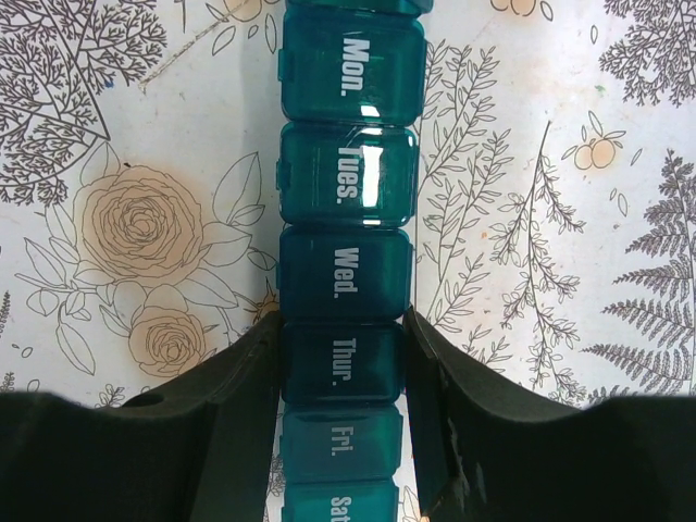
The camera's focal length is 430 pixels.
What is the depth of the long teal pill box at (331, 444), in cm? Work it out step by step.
Real size ≈ 3.9 cm
Edges: (280, 445), (400, 443)
Size in pixels = √((400 − 280)² + (445 − 443)²) = 120 px
Depth = focal length × real size ÷ size in pixels = 430 × 3.9 ÷ 120 = 14.0 cm
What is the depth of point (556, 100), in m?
0.149
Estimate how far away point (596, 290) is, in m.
0.169
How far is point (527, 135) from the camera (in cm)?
15.1
